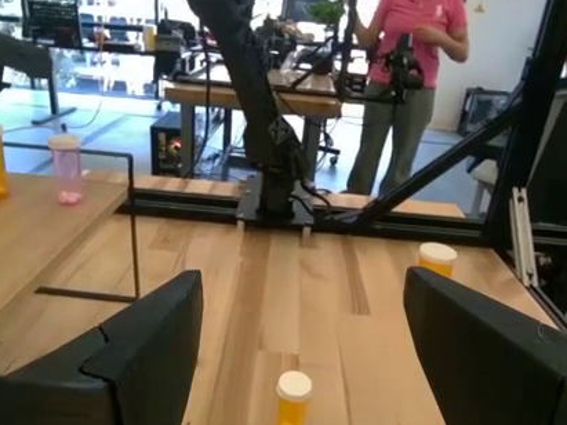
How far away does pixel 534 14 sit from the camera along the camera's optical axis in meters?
4.70

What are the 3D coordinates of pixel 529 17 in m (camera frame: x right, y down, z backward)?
(2.540, -2.026, -4.713)

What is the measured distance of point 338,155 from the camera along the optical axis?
12.158ft

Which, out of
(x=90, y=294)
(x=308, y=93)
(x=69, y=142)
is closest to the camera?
(x=69, y=142)

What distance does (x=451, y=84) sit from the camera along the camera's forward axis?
5.05 m

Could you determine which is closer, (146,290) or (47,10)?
(146,290)

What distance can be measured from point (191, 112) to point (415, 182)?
159.0 centimetres

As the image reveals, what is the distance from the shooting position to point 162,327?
0.07 meters

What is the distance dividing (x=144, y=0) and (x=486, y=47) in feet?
11.68

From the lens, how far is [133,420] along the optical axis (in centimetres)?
6.4

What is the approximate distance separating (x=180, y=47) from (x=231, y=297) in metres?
3.35

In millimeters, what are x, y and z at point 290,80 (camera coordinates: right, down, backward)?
(30, -641, -2176)

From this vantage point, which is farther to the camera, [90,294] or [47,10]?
[47,10]

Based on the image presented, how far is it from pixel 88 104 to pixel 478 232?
4449mm

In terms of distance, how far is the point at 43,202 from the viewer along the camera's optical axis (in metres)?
0.40

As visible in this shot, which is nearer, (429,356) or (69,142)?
(429,356)

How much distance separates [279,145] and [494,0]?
5013 millimetres

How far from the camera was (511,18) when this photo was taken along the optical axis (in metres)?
4.73

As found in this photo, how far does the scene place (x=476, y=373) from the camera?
0.08 meters

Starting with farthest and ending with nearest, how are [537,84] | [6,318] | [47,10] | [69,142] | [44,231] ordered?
[47,10] → [537,84] → [69,142] → [44,231] → [6,318]

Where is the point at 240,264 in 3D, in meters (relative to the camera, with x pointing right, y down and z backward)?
(-0.061, 0.073, -0.631)

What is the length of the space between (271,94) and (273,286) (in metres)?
0.27

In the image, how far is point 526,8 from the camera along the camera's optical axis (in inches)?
184.44
